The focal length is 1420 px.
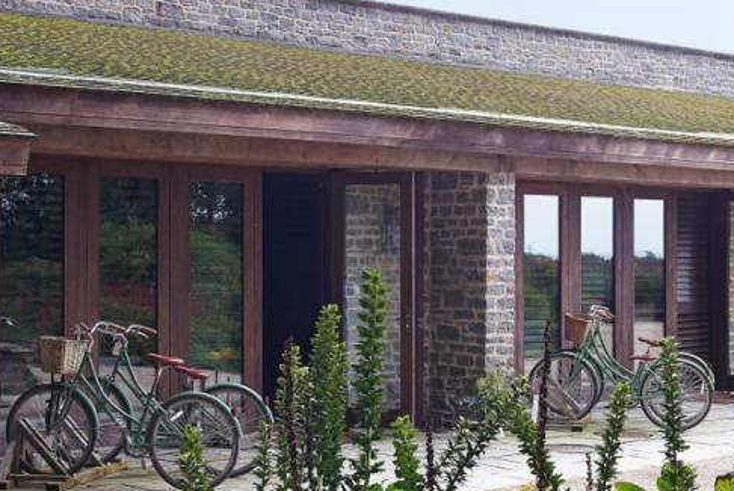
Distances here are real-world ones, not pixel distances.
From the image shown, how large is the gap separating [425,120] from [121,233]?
248 centimetres

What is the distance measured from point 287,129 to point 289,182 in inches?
91.0

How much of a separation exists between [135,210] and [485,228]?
9.28ft

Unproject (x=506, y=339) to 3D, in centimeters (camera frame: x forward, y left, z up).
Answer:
(1177, -116, -78)

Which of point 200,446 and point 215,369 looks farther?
point 215,369

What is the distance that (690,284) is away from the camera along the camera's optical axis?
15269 mm

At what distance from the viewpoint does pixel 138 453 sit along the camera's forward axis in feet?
29.8

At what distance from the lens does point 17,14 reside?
45.7 feet

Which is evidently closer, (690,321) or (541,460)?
(541,460)

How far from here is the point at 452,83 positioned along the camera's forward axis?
1458 cm

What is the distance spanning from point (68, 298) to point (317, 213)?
2531mm

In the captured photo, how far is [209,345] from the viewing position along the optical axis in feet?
37.8

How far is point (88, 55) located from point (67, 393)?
3.12 meters

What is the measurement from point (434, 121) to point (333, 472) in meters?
7.86

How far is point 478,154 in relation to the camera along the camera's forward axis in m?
11.5

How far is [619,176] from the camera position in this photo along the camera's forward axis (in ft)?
41.5

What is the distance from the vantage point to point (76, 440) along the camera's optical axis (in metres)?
9.21

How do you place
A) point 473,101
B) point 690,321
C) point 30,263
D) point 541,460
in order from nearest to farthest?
point 541,460 < point 30,263 < point 473,101 < point 690,321

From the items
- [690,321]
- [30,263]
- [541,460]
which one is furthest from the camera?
[690,321]

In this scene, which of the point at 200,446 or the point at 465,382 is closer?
the point at 200,446

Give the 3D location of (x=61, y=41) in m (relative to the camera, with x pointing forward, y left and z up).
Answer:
(11.80, 2.52, 1.68)

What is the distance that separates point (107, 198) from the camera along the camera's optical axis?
10.9 metres

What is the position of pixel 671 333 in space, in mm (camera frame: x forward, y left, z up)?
(14649, -3166, -912)
